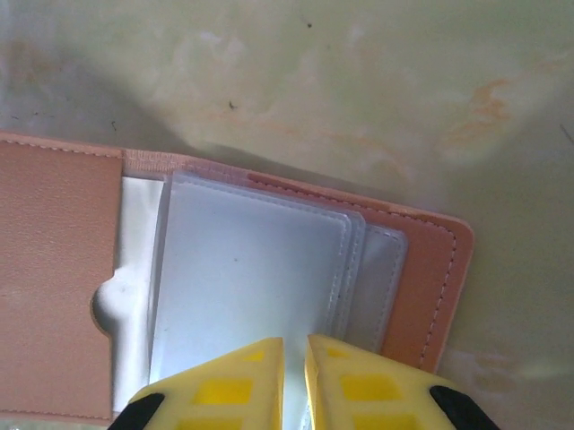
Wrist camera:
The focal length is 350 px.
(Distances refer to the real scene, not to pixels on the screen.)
How far off is the point at <39, 415> from the point at <458, 351>? Round it. Answer: Approximately 6 inches.
The point at <62, 406> and the point at <458, 351>: which of them is farther from the lens? Answer: It would be the point at <62, 406>.
depth of the point at <287, 178>
Round it. Answer: Close to 4 inches.
Need the camera-distance difference: the point at <39, 415> minus the point at <551, 311>. Round it. Answer: Just about 2 inches.
Depth comparison between the point at <192, 96> and the point at <367, 373>: which is farther? Answer: Looks like the point at <192, 96>.
So how far is the point at <192, 96> from the point at <62, 406>? Round it. Answer: Looks like 5 inches.
